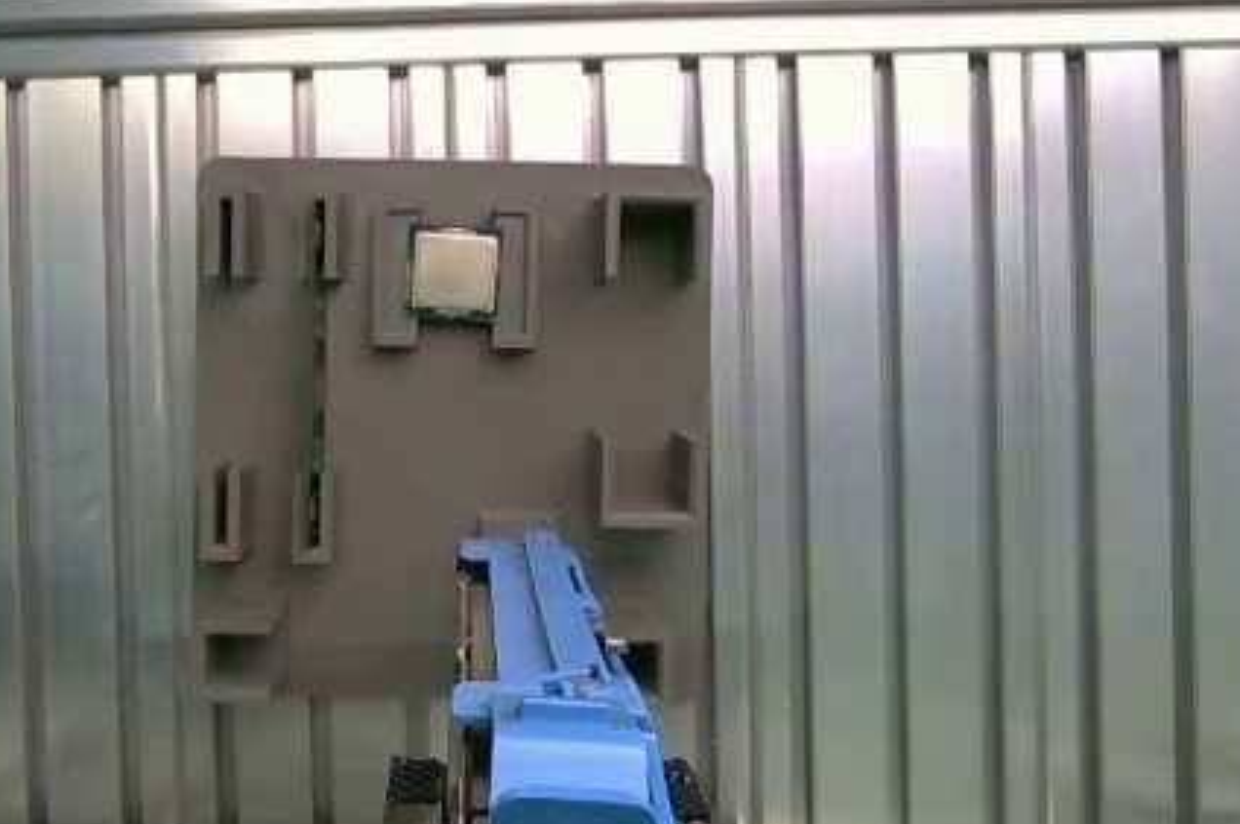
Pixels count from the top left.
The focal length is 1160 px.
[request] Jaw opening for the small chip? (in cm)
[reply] That'd be about 3.3 centimeters.
